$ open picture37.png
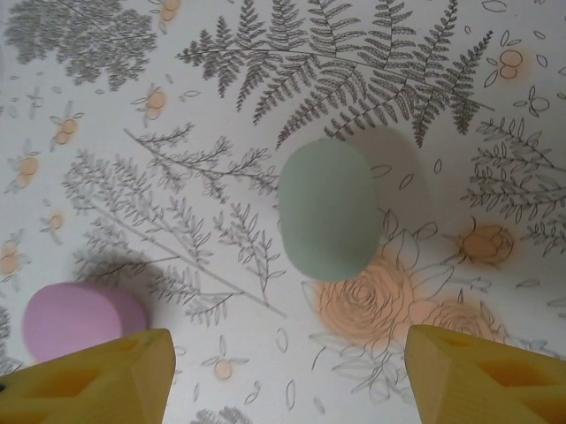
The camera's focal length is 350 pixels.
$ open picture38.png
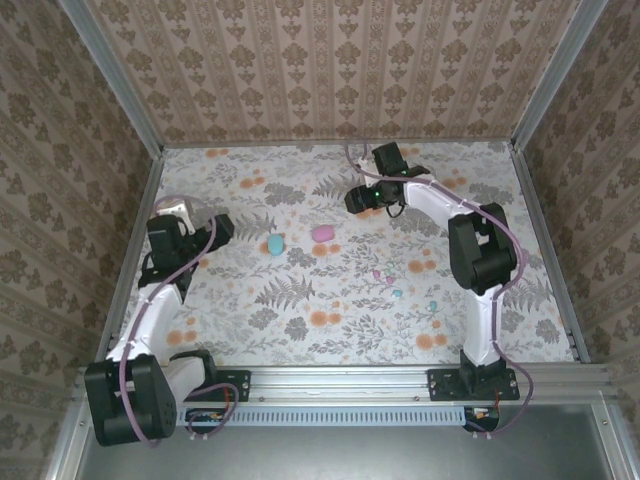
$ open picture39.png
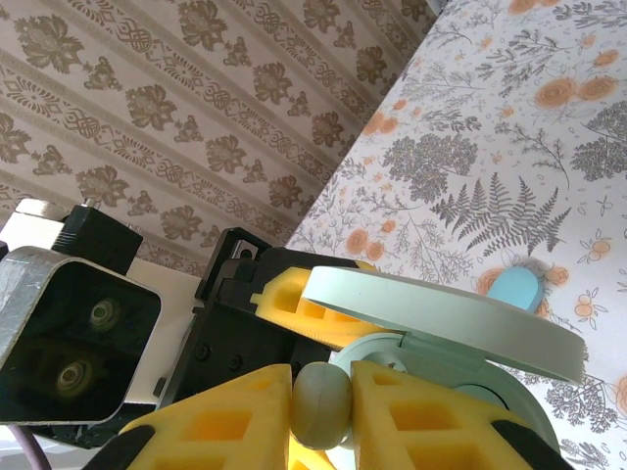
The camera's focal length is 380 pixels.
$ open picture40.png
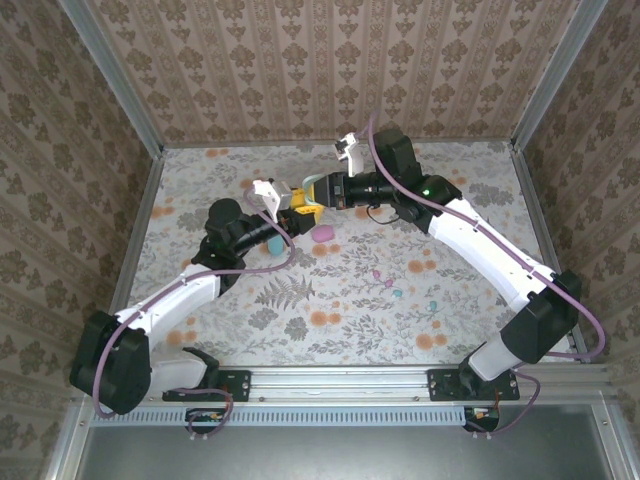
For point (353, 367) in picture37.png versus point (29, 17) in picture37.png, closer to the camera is point (353, 367) in picture37.png.
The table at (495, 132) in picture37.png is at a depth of 15.1 cm.
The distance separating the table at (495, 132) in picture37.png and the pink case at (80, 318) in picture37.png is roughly 20.9 cm.
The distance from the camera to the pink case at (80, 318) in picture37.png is 16.3 cm.
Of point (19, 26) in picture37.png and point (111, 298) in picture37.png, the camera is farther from point (19, 26) in picture37.png.
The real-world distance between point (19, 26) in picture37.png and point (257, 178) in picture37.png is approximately 20.4 cm.
